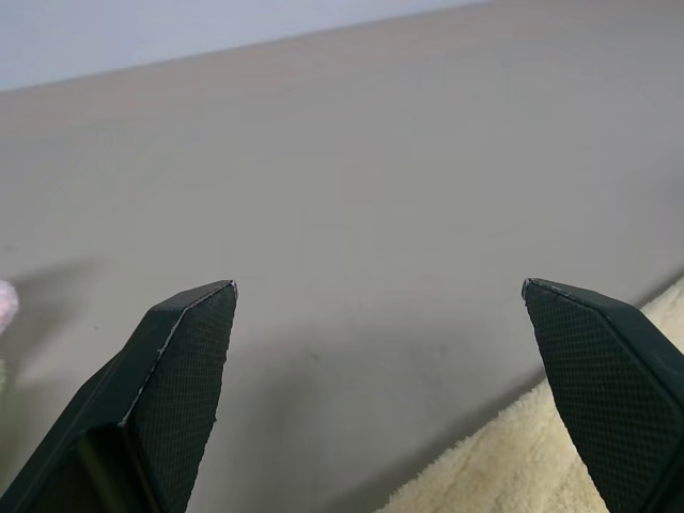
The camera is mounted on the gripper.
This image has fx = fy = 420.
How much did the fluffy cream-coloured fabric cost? Can't tell from the photo.
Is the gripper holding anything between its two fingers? No, there is nothing between the fingers.
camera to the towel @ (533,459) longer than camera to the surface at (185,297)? Yes
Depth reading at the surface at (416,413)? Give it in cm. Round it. 15
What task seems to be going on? Unclear; perhaps handling the cream cloth.
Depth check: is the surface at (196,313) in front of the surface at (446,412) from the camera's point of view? Yes
